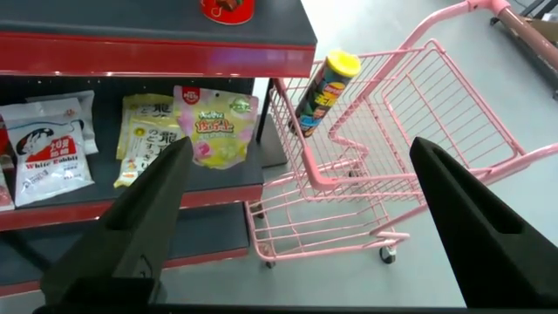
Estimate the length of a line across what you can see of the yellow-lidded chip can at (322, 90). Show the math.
Actual size ~ 6.1 cm
Edge pixels: (312, 82), (336, 101)
Apparent size = sqrt((336 - 312)**2 + (101 - 82)**2) = 31 px
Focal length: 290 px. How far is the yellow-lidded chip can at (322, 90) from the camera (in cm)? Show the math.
Distance = focal length * actual size / apparent size = 290 * 6.1 / 31 = 57.1 cm
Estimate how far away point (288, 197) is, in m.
1.237
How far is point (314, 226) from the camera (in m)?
1.195
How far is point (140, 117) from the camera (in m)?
0.695
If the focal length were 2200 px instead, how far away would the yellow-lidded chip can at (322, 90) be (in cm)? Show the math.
Distance = focal length * actual size / apparent size = 2200 * 6.1 / 31 = 432.9 cm
